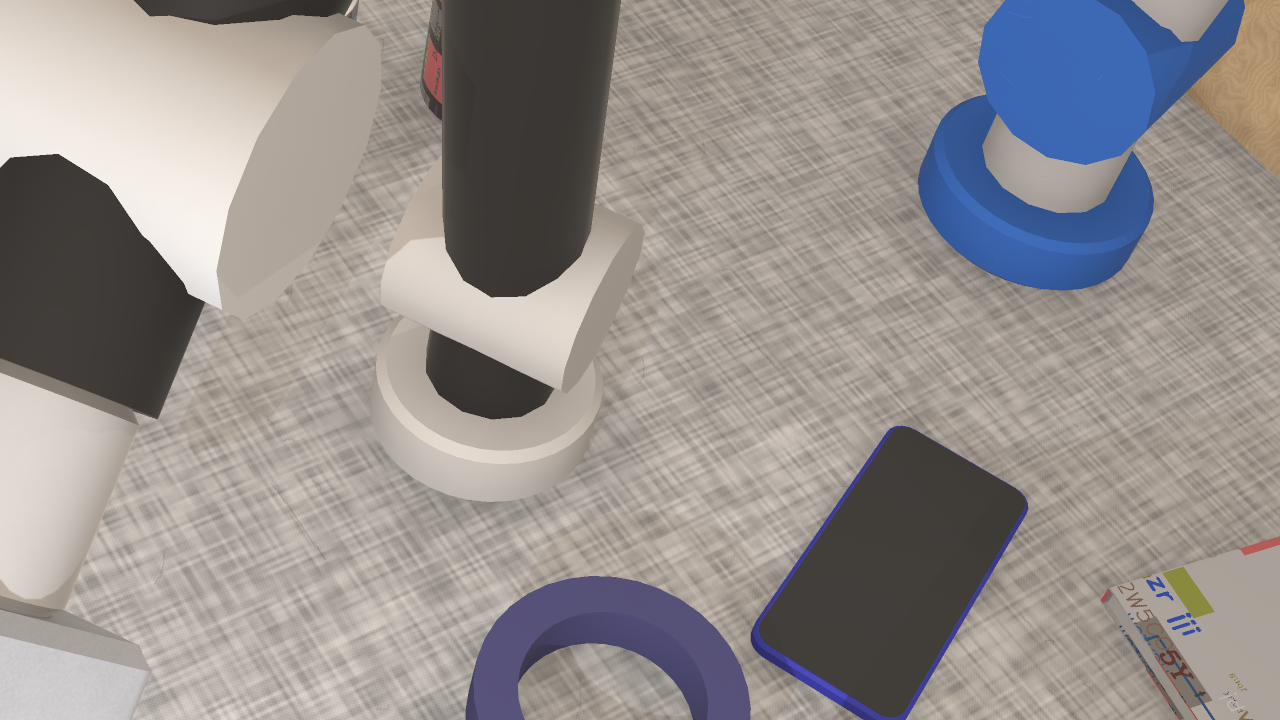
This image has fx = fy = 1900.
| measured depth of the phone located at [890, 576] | 83cm |
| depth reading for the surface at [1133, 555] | 88cm |
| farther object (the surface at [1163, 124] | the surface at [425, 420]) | the surface at [1163, 124] |
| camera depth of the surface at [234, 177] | 41cm |
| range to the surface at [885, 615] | 81cm |
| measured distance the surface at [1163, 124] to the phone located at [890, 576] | 40cm |
